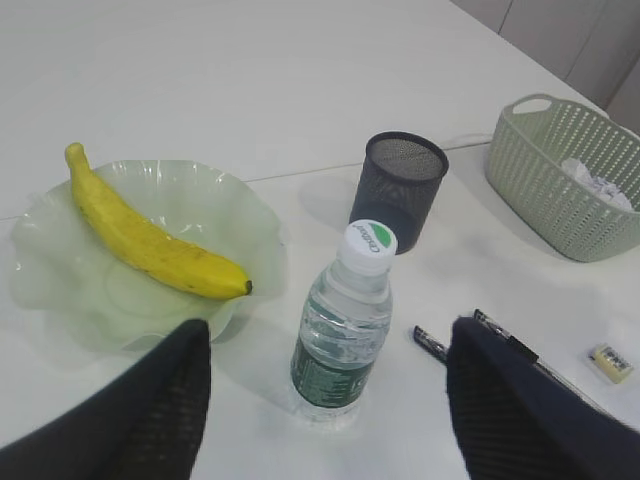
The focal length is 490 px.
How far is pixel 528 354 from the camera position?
0.453 m

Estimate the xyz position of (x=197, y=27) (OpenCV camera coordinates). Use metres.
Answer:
(-0.211, -0.335, 0.844)

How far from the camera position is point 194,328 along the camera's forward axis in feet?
0.363

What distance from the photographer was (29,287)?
14.71 inches

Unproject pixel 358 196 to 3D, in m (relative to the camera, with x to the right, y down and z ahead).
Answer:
(0.039, -0.029, 0.519)

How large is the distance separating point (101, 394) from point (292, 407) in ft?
1.058

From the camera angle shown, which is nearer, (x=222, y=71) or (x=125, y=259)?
(x=125, y=259)

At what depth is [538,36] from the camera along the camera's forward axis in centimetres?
147.4

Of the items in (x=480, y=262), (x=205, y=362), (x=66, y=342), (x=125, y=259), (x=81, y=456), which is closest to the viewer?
(x=81, y=456)

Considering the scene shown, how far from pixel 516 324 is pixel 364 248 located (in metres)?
0.280

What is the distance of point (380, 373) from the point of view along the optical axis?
1.377 feet

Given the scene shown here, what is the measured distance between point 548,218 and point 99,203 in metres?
0.468

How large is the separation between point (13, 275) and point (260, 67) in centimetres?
51.6

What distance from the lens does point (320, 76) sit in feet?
2.593

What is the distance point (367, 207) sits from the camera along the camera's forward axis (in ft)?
1.652

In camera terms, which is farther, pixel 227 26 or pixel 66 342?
pixel 227 26

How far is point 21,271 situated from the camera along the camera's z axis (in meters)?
0.380
